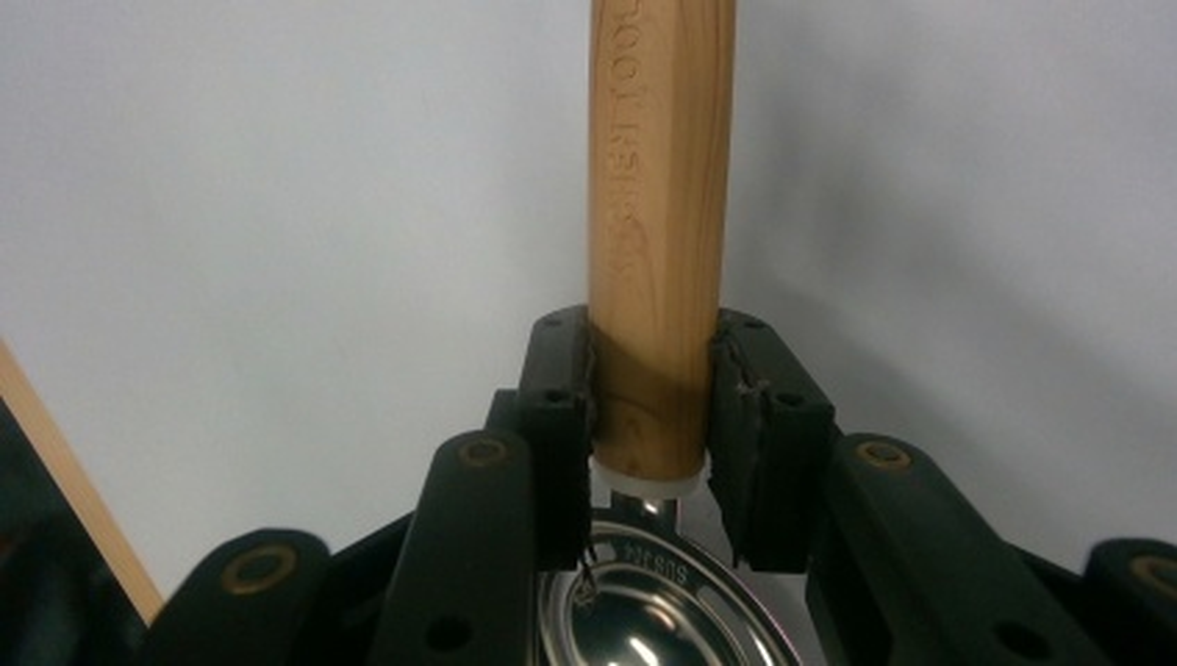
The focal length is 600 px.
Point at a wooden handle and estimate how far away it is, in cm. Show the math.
Position in the image: (659, 123)
Edge pixels: (593, 238), (721, 240)
Size in pixels = sqrt((721 - 593)^2 + (240 - 238)^2) = 128 px
Actual size ≈ 1.9 cm
Depth = focal length * actual size / size in pixels = 600 * 1.9 / 128 = 8.9 cm
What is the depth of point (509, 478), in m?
0.07
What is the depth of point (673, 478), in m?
0.10
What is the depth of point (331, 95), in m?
0.17
